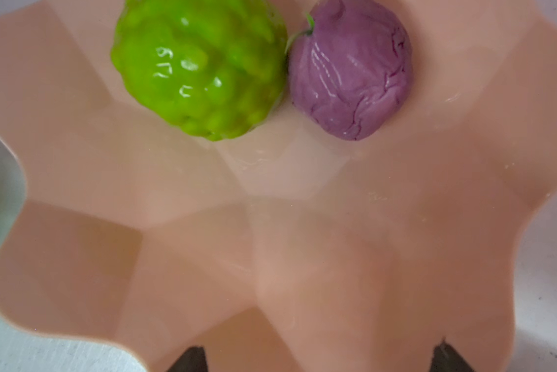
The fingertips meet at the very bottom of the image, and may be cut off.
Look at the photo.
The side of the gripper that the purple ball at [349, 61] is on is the right.
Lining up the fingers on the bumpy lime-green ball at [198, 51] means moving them 4 centimeters to the left and 7 centimeters up.
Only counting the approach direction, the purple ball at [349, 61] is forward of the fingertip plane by 7 centimeters.
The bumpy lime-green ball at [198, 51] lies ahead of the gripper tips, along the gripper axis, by 7 centimeters.
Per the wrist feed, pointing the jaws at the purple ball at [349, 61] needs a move up.
